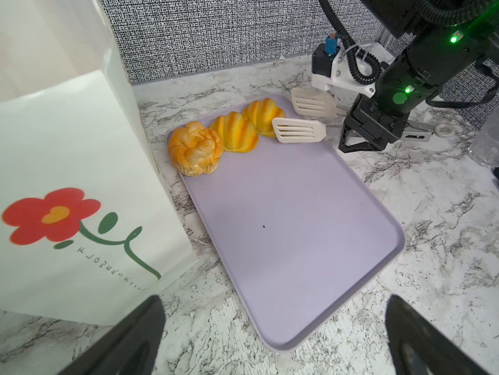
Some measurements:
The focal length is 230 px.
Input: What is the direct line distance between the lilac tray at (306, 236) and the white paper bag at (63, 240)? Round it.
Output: 0.28 meters
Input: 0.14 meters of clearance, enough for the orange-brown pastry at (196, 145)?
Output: Yes
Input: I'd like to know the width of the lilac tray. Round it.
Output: 0.27 meters
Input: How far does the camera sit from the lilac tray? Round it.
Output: 0.34 meters
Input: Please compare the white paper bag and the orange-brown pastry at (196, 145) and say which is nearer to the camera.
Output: The white paper bag
